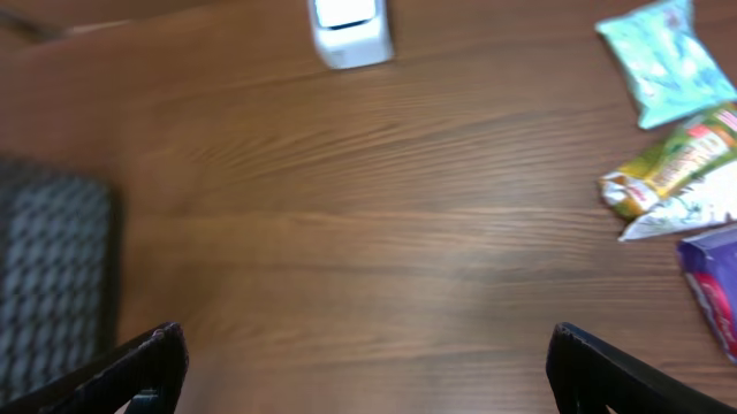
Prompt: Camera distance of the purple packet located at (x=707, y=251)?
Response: 348 mm

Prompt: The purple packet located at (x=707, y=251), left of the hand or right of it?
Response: right

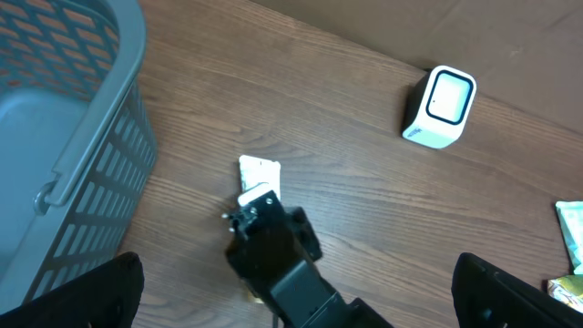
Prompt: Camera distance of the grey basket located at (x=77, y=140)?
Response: 195 mm

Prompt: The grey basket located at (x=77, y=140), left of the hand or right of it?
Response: left

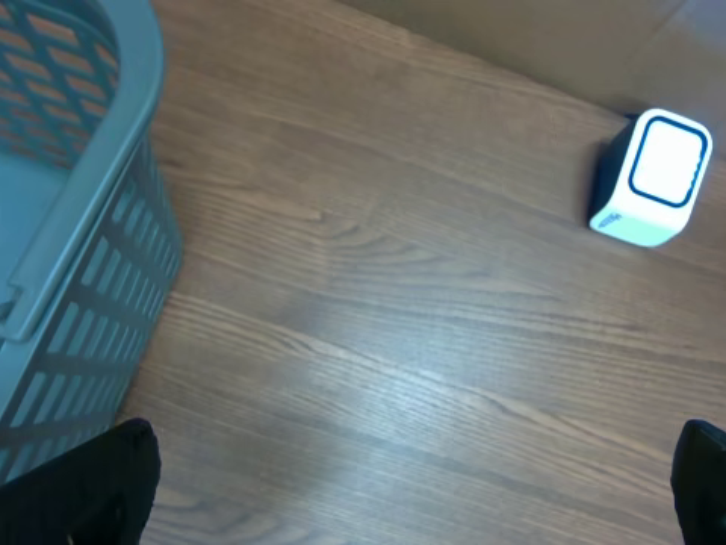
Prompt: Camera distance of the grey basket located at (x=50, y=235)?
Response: 194 mm

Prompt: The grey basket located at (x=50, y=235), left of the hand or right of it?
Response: left

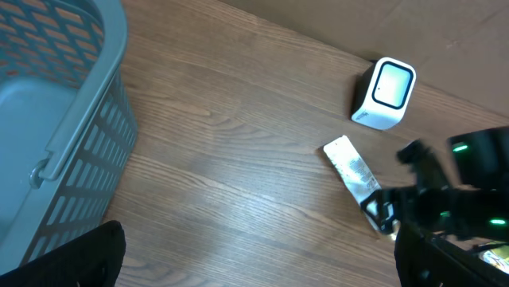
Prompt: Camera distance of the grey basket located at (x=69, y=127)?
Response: 194 mm

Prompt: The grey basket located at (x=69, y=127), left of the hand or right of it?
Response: left

